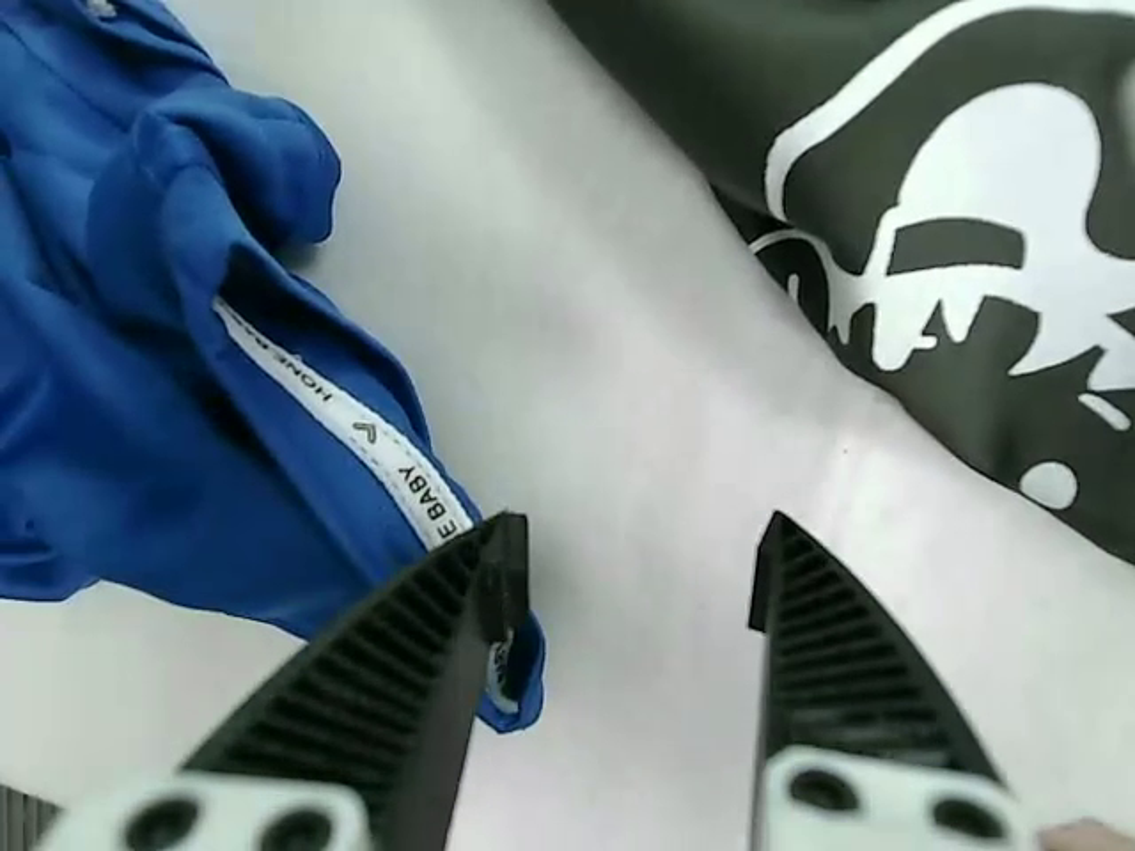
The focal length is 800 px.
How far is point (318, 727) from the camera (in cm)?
8.7
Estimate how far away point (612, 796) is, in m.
0.198
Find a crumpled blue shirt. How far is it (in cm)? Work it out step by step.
Location: (158, 373)
Edges: (239, 91), (239, 616)
Size in pixels = 616 − 91 = 525 px
Physical size ≈ 10.7 cm
Depth = focal length × physical size ÷ size in pixels = 800 × 10.7 ÷ 525 = 16.3 cm
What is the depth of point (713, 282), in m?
0.173
